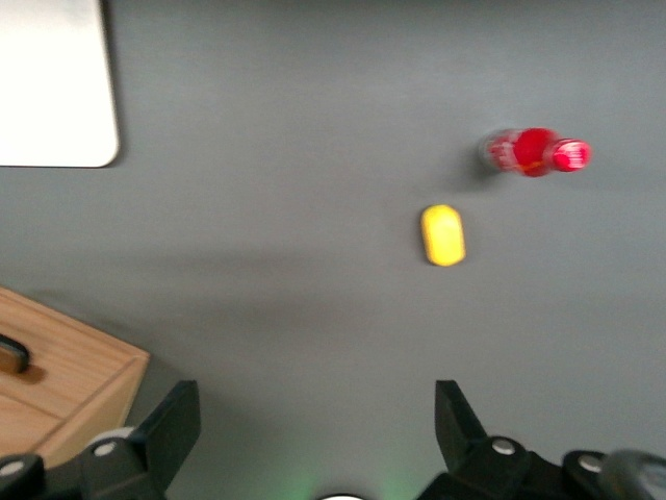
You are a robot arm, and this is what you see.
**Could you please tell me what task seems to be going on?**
Possibly a robot tabletop pick-up task.

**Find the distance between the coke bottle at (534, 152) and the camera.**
roughly 37.8 cm

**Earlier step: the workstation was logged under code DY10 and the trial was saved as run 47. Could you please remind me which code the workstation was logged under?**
The workstation was logged under code DY10.

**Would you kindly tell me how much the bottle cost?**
I'm sorry, but the photo can't tell me the bottle's price.

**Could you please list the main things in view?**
Bottle, yellow object, wooden box-like item, white panel, black gripper.

